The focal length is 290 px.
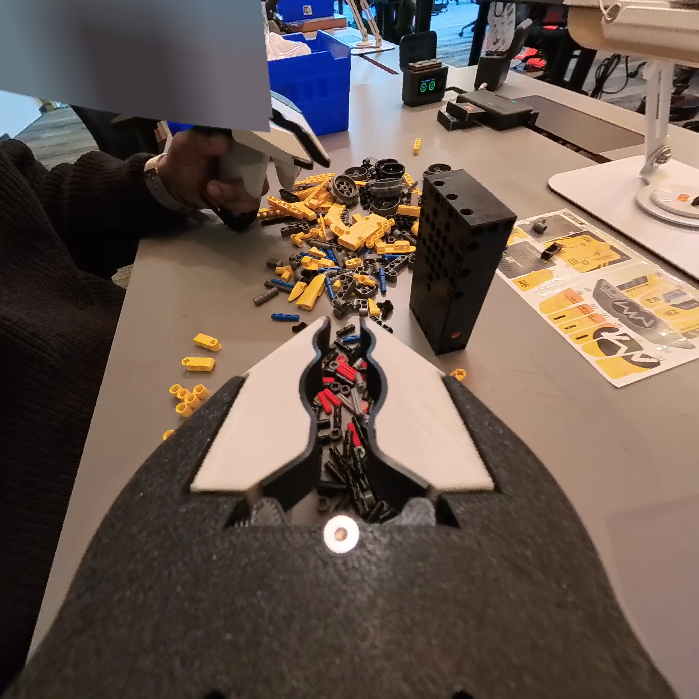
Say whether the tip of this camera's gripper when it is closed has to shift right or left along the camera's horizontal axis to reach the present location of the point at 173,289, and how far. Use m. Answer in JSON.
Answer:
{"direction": "left", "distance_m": 0.173}

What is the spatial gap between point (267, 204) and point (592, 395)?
389 millimetres

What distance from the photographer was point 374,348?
0.374ft

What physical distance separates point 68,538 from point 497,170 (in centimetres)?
53.9

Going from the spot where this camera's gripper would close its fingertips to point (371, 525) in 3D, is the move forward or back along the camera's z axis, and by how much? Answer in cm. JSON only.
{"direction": "back", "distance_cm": 9.8}

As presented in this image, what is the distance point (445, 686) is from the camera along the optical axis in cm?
3.7

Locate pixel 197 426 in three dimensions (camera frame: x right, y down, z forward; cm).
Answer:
(-4.0, 2.1, 7.8)

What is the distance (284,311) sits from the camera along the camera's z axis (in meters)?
0.260

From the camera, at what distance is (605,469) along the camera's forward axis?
165mm

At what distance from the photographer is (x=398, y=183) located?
32.1cm

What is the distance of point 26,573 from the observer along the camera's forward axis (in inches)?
6.92

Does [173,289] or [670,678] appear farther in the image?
[173,289]

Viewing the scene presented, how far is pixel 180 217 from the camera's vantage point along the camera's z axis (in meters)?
0.358

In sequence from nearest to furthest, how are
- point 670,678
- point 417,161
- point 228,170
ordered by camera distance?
point 670,678, point 228,170, point 417,161

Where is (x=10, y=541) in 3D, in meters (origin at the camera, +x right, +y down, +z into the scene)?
(-0.202, 0.115, 0.175)

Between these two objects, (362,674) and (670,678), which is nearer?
(362,674)

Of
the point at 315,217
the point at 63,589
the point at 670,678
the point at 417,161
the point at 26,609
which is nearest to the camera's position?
the point at 670,678

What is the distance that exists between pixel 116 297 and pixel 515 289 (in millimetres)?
391

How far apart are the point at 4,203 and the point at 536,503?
0.385m

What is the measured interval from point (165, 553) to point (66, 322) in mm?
278

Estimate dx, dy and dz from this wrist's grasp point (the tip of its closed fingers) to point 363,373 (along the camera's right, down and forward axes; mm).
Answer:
(10, 31, 57)

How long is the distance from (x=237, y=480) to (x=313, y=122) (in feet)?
1.938

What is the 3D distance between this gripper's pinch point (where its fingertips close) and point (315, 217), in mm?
234

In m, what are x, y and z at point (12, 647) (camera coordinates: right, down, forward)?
(-0.195, 0.173, 0.170)

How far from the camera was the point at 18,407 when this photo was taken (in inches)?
7.53

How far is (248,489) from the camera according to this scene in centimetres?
6.3

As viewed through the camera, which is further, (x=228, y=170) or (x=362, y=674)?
(x=228, y=170)
